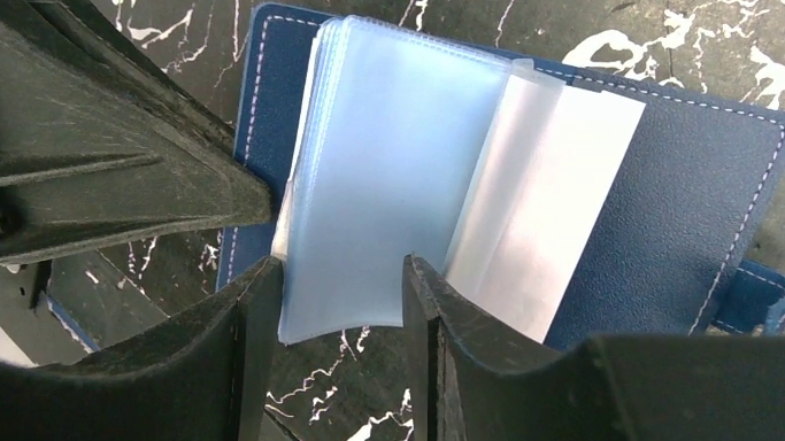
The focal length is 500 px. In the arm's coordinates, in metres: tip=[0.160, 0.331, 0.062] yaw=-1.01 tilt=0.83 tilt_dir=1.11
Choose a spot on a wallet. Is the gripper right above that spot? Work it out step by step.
Wallet: pixel (663, 278)
Going straight down, the gripper lands at: (338, 267)
Error right in the image ~ 0.085 m
Error up in the image ~ 0.002 m
Image right, in the arm's axes = (cos(yaw), sin(yaw)) = (cos(-1.01), sin(-1.01)) = (0.532, -0.847)
Image up, in the arm's axes = (-sin(yaw), cos(yaw)) = (0.847, 0.532)
Move = error right * image right + error up * image up = 0.085 * (0.532, -0.847) + 0.002 * (0.847, 0.532) = (0.047, -0.071) m
Target = tip + move = (0.160, 0.331) + (0.047, -0.071) = (0.207, 0.260) m
Length of the move = sqrt(0.047**2 + (-0.071)**2) = 0.085 m
Lined up (within 0.02 m)? 0.085 >= 0.02, so no
